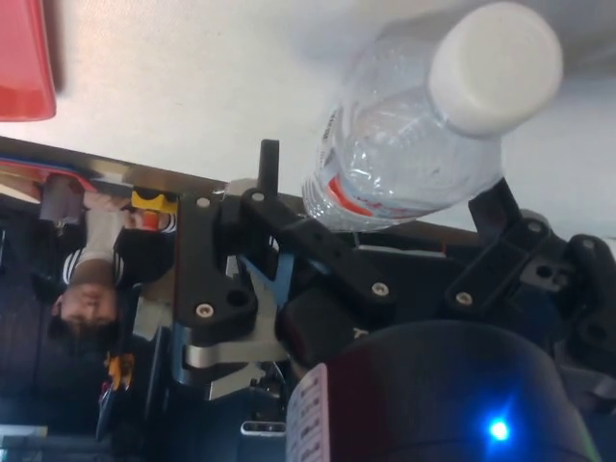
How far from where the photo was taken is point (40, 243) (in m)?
1.855

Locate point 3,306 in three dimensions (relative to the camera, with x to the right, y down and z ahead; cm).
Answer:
(-202.6, 43.2, 390.6)

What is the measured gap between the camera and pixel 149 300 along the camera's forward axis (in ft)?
11.279

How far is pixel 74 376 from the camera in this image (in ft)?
13.454

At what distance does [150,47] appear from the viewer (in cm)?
27.2

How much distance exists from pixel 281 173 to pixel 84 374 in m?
3.985

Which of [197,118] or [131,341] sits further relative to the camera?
[131,341]

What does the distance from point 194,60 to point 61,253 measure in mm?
1756

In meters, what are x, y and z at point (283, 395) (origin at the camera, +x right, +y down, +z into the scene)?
(-0.051, 0.295, 1.123)

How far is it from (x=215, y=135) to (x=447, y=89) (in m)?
0.303

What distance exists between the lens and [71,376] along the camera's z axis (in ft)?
13.450

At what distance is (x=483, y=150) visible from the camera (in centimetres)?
18.4

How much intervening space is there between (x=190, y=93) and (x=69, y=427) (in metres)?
4.428

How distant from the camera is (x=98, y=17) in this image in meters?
0.246

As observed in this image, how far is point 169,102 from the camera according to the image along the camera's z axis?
362 mm

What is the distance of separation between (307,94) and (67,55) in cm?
12.3

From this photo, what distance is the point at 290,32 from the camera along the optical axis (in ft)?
0.756

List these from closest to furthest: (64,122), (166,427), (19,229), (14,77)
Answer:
(14,77) < (64,122) < (19,229) < (166,427)

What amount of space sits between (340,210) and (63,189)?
1.136 meters

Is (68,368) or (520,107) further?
(68,368)

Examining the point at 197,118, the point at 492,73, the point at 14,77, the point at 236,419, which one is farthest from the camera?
the point at 236,419

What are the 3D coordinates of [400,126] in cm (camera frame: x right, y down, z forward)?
(2.9, -3.7, 18.8)

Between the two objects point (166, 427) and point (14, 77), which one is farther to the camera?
point (166, 427)
